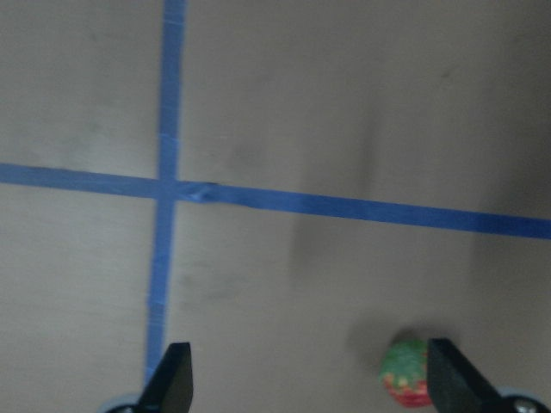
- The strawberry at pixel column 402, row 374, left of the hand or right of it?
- right
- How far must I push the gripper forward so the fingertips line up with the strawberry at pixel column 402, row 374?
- around 1.2 inches
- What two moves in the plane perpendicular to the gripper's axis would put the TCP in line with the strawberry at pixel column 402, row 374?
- 1.9 inches right and 1.1 inches down
